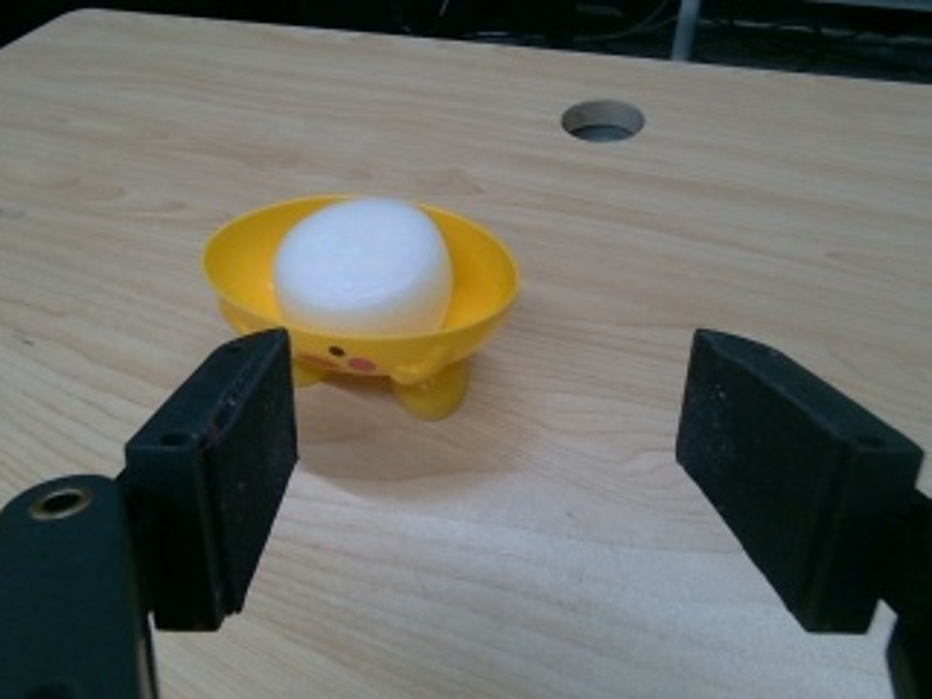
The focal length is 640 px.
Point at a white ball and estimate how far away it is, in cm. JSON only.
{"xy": [362, 263], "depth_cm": 22.1}
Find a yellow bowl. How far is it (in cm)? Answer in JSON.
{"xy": [420, 359], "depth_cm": 21.7}
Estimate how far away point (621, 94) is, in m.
0.406
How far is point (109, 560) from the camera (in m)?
0.057
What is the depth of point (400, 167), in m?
0.376
